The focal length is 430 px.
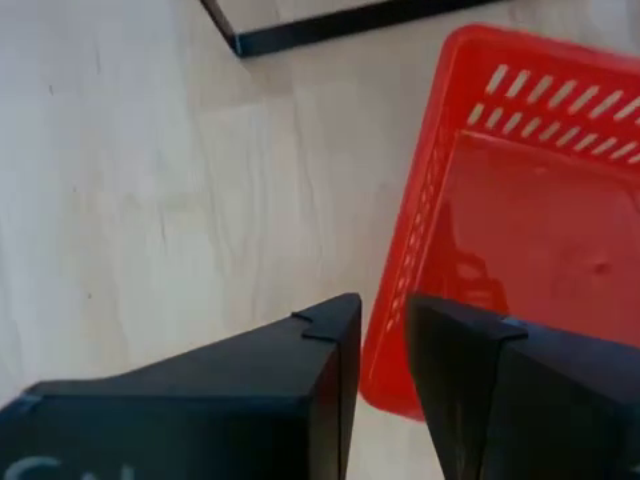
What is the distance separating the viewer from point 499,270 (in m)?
0.17

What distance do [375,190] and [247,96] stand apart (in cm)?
7.0

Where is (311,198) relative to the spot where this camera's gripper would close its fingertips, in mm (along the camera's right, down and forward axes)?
(-19, -38, 77)

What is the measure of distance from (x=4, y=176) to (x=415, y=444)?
21.1cm

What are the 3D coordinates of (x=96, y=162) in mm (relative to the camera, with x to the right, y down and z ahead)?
(-98, -34, 194)

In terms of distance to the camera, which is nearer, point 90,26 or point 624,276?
point 624,276

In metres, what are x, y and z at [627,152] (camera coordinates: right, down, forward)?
(0.118, -0.034, 0.159)

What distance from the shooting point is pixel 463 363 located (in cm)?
6.7

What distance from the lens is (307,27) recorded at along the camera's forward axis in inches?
7.60

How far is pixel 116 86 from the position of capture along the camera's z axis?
19.7 cm

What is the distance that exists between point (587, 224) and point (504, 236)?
34 mm

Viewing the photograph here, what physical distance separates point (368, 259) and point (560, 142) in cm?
8.9

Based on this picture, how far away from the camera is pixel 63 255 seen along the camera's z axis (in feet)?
0.62

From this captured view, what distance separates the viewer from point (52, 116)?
0.647ft

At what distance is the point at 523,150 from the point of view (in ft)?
0.57

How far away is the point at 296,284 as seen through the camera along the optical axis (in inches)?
7.18

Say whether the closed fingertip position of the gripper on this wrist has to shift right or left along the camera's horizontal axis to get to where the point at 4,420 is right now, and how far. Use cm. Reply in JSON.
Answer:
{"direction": "left", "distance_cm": 4.1}

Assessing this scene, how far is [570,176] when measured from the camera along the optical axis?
171 mm

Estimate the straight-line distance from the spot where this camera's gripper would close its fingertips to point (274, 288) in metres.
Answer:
0.08

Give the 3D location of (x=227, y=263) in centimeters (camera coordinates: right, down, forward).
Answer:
(-3.9, 1.0, 18.5)

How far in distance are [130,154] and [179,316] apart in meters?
0.07

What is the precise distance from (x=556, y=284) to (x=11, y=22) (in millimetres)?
267

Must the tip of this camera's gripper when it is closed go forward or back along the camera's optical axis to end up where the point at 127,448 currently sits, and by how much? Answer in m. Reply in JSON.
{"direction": "back", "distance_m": 0.073}
